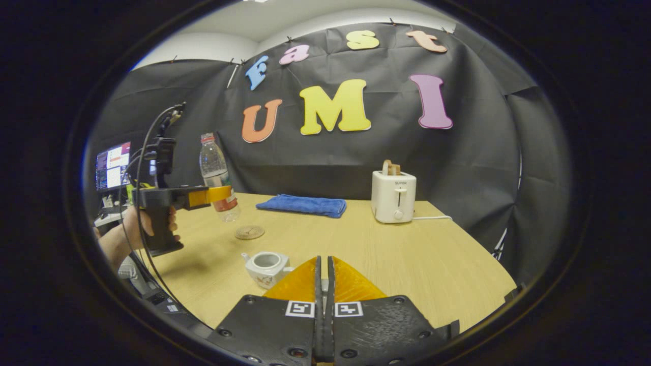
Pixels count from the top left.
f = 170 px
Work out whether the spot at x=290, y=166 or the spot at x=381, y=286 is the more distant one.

The spot at x=290, y=166

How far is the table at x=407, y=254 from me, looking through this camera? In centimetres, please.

Around 28.7 centimeters

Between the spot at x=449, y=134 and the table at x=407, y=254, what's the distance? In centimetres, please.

Around 53.2 centimeters

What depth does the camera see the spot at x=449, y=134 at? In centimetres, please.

Around 46.5 centimeters

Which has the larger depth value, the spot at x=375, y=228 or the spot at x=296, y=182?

The spot at x=296, y=182

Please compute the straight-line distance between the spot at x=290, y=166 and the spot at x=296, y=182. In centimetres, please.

Around 9.8 centimeters

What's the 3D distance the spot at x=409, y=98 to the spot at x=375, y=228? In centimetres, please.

Around 57.3 centimeters

